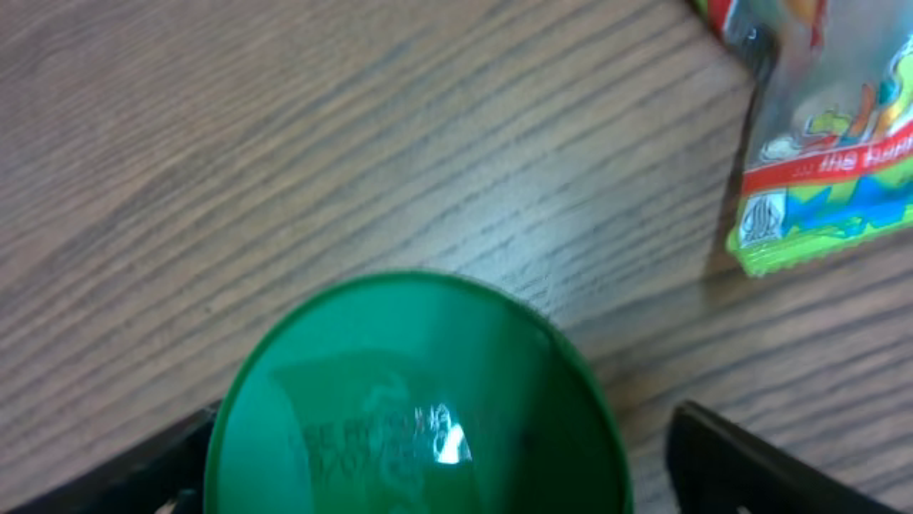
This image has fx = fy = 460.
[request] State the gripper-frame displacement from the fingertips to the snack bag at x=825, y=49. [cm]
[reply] Right 8.6 cm, up 7.0 cm, forward 4.5 cm
